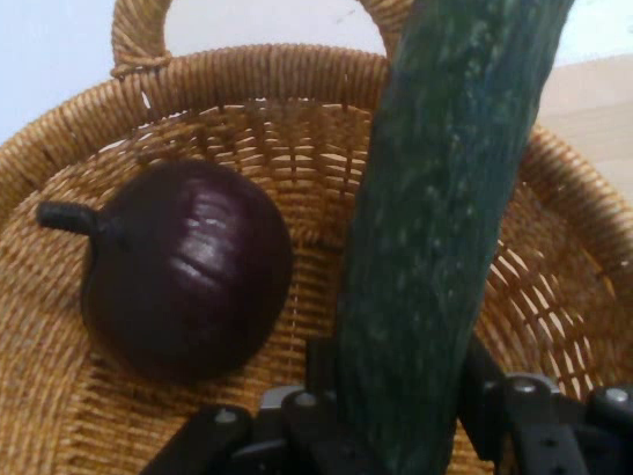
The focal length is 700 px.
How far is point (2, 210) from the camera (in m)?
0.25
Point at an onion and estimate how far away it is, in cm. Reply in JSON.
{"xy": [183, 269], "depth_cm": 21.9}
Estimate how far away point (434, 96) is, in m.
0.14
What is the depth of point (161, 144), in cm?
26.3
